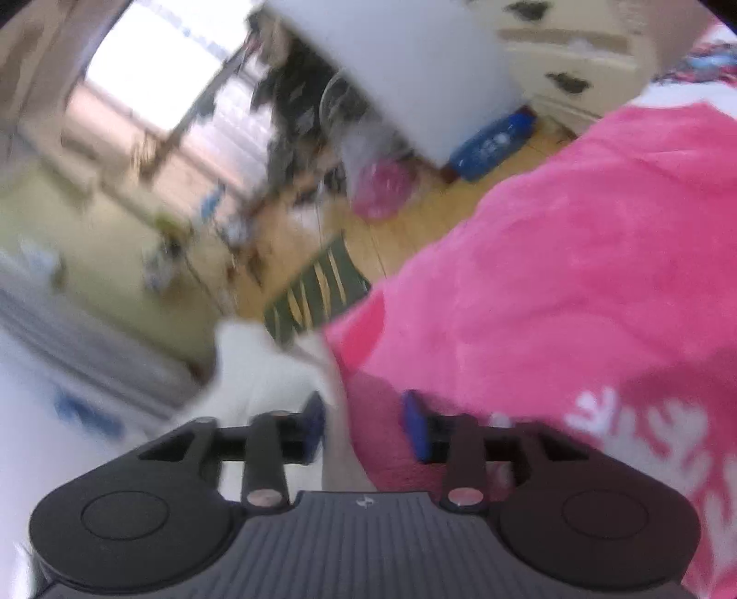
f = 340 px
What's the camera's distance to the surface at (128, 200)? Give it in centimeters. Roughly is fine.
150

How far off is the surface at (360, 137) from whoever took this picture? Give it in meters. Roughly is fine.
1.16

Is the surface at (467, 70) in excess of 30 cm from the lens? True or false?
true

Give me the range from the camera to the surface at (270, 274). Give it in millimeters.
1643

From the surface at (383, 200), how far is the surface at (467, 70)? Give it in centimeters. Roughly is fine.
56

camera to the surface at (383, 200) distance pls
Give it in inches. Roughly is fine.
47

